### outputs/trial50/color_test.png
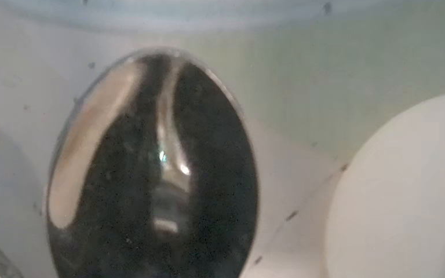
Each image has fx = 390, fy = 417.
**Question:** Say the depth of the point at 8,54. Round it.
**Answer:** 4 inches

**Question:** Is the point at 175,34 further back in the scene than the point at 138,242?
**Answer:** Yes

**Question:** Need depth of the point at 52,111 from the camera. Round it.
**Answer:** 4 inches

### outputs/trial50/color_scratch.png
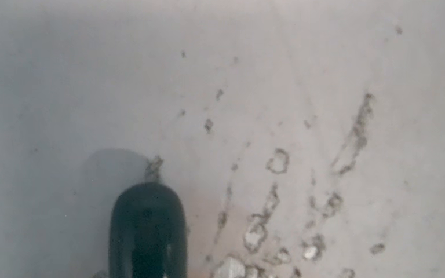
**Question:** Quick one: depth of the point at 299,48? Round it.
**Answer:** 3 inches

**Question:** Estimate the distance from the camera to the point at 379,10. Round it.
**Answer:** 3 inches

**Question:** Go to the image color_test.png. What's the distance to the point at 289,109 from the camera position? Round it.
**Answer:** 5 inches

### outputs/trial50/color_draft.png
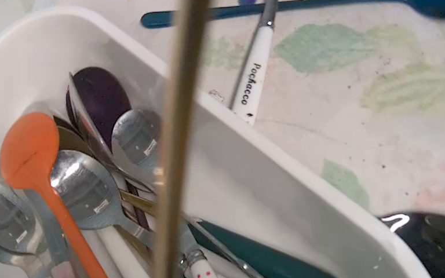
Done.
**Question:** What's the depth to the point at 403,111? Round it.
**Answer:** 9 inches

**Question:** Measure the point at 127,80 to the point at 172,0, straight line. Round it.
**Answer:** 3 inches

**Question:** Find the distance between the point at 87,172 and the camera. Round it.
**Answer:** 8 inches

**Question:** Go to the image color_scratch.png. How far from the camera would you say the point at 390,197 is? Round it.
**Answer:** 4 inches

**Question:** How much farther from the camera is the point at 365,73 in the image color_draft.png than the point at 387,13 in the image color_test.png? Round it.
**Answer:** 4 inches

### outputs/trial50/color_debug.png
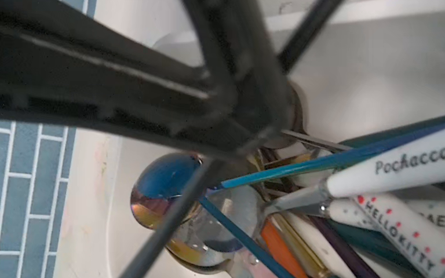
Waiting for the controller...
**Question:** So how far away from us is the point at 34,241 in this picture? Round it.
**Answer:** 24 inches

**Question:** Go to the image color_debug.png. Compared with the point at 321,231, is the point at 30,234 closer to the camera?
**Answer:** No

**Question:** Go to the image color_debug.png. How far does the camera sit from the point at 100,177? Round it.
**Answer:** 19 inches

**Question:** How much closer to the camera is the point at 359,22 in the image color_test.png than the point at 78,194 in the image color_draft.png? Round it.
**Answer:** 3 inches

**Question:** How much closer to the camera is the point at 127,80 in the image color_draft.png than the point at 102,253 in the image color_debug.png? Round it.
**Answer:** 9 inches

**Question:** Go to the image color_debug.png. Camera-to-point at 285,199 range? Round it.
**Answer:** 8 inches

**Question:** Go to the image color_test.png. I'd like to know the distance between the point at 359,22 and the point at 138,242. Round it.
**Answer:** 4 inches

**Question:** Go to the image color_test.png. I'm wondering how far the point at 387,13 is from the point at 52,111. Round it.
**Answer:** 4 inches

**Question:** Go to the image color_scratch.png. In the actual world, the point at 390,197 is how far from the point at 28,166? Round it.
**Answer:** 3 inches

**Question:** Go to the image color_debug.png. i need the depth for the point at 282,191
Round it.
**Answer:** 8 inches

